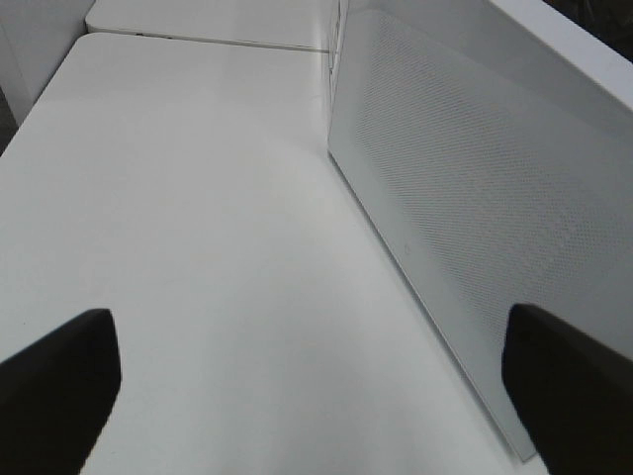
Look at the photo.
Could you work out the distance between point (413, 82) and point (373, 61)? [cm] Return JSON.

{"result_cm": 6.3}

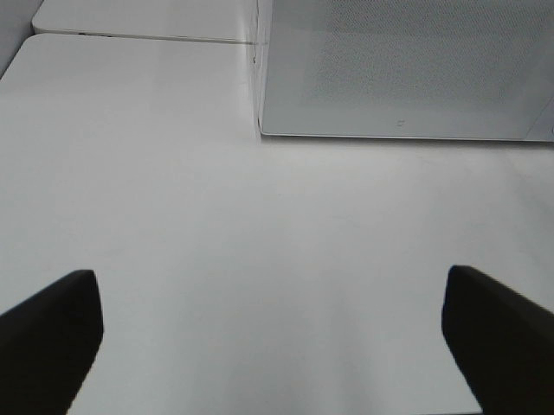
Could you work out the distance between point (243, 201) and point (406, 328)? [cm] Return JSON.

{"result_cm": 20.2}

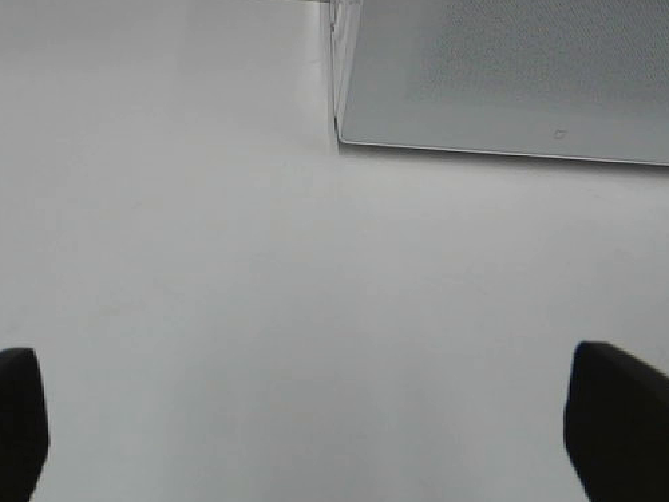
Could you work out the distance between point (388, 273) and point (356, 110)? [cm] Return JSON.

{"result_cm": 12.8}

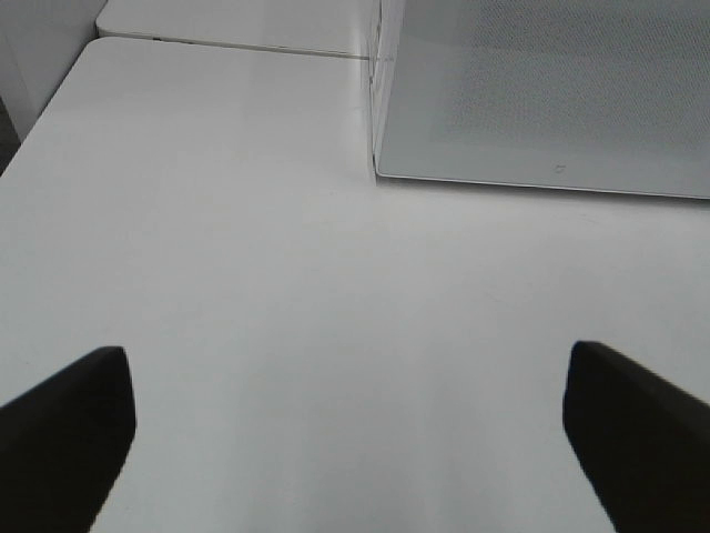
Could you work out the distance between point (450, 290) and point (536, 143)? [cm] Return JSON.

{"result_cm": 15.9}

